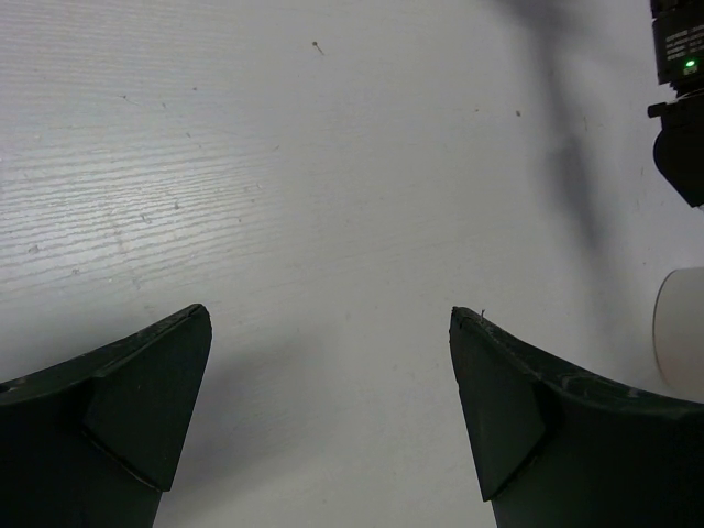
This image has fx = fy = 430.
Give me the range from the camera to the surface at (x=583, y=402). Round it. Answer in a sentence. From the viewpoint of this photo, the surface at (x=583, y=402) is 7 centimetres away.
Is the camera more than 6 centimetres away from the surface at (x=523, y=483)? Reply YES or NO. YES
I want to know how far the surface at (x=498, y=34) is from the camera. Round it. Answer in a sentence. The surface at (x=498, y=34) has a depth from the camera of 38 centimetres.
Which is nearer in depth, the surface at (x=100, y=470) or the surface at (x=292, y=88)? Answer in a sentence. Depth-wise, of the surface at (x=100, y=470) and the surface at (x=292, y=88), the nearer is the surface at (x=100, y=470).
